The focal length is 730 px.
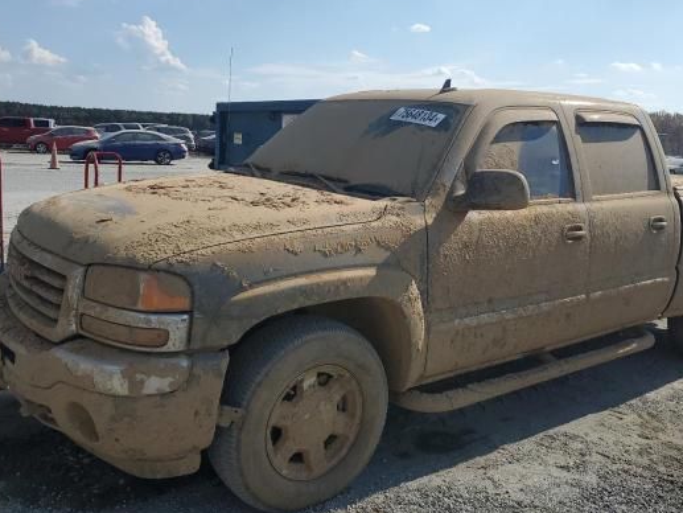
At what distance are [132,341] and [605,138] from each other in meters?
3.27

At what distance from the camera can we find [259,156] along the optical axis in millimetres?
4684

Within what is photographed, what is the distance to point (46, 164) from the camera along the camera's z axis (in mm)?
25115

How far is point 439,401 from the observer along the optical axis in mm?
3717

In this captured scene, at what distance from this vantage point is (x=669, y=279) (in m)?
4.86

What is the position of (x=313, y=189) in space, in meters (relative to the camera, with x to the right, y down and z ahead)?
(-0.15, -0.35, 3.86)

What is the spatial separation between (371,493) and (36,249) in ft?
6.28

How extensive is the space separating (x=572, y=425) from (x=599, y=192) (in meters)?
1.43

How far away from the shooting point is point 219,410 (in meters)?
2.96

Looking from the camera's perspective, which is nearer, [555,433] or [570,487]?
[570,487]

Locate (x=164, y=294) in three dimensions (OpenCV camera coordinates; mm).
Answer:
(-675, 143, 2815)

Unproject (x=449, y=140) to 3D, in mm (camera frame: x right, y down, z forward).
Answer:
(566, -604, 3764)

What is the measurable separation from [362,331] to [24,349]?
1.50 m

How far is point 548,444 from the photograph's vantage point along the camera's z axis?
162 inches

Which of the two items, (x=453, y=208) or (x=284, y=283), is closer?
(x=284, y=283)

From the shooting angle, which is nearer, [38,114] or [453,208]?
[453,208]

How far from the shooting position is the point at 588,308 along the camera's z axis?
432 cm

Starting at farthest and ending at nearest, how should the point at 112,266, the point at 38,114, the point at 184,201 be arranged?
the point at 38,114 → the point at 184,201 → the point at 112,266

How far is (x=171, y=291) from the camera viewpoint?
282cm

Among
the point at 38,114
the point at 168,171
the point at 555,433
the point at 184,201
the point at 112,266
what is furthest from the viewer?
the point at 38,114

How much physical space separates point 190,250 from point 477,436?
2187mm

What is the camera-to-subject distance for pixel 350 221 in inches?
129

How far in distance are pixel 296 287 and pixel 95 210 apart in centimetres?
105
